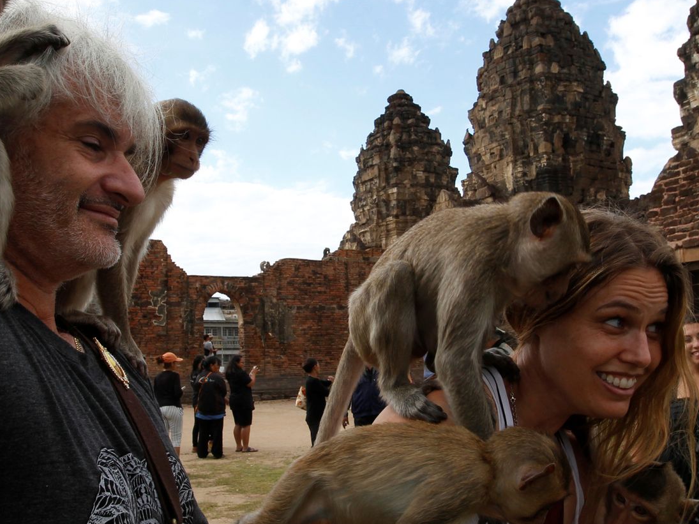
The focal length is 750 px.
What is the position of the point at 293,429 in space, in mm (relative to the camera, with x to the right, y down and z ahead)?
(-1136, 3426, 15317)

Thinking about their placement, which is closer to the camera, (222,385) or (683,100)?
(222,385)

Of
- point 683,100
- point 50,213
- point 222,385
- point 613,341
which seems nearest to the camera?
point 50,213

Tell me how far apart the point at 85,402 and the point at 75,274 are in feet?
1.19

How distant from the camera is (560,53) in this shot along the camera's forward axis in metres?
25.6

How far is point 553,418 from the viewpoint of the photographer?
81.6 inches

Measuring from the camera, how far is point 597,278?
2.03m

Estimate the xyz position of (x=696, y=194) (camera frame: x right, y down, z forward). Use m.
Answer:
(8.17, -1.57, 17.82)

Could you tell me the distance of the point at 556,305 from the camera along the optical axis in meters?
2.12

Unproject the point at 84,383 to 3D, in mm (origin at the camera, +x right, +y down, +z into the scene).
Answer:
(-512, 236, 1445)

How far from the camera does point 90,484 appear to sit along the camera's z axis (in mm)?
1215

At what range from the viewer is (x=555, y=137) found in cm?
2507

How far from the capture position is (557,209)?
2.21 meters

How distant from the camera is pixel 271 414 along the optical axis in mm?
19083

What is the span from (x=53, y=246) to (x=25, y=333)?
26 cm

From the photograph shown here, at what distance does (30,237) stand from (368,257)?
24.8m

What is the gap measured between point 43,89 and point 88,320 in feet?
2.29

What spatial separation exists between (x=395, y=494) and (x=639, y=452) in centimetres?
85

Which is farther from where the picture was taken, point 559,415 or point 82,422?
point 559,415

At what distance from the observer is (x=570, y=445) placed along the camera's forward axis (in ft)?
7.04

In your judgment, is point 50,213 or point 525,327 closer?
point 50,213

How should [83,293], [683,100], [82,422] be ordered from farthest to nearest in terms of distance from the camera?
[683,100] → [83,293] → [82,422]

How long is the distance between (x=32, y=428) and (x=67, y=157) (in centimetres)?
66
